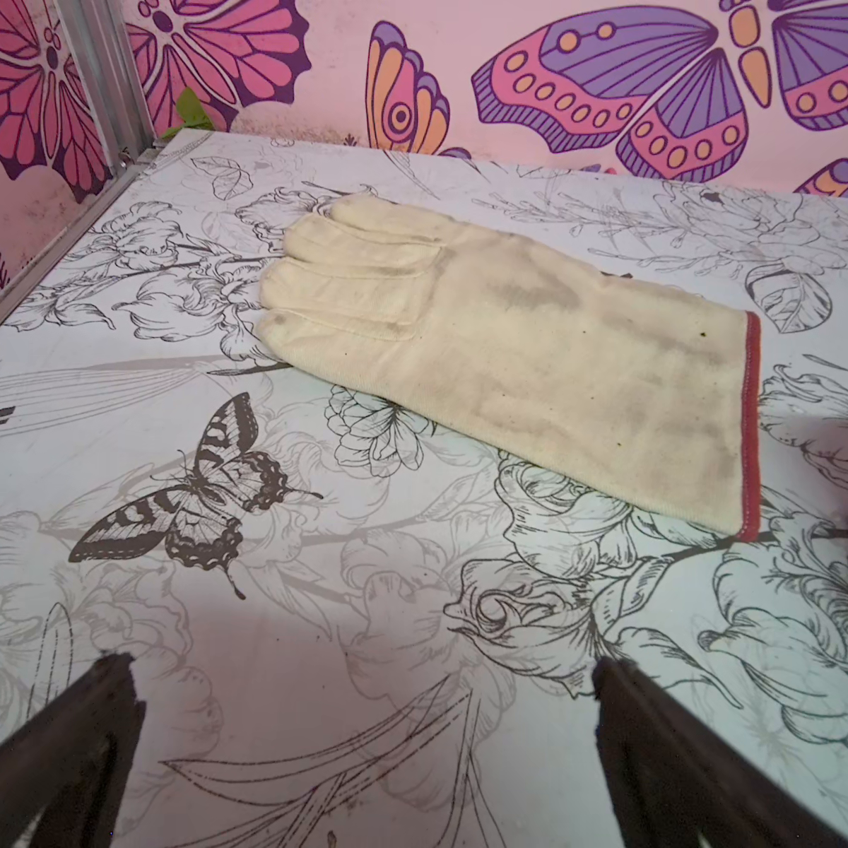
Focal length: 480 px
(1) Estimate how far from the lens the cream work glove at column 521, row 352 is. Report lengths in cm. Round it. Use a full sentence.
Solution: The depth of the cream work glove at column 521, row 352 is 22 cm.
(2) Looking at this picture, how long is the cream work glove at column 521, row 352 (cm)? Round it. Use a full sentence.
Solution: In real life, the cream work glove at column 521, row 352 is about 24 cm long.
